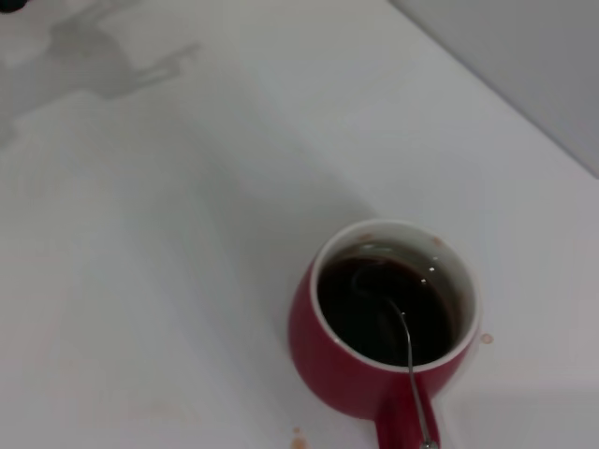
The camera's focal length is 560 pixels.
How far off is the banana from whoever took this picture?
I can't spot any banana.
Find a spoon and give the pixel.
[409, 369]
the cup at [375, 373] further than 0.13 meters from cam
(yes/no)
yes
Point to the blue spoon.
I can't see the blue spoon here.
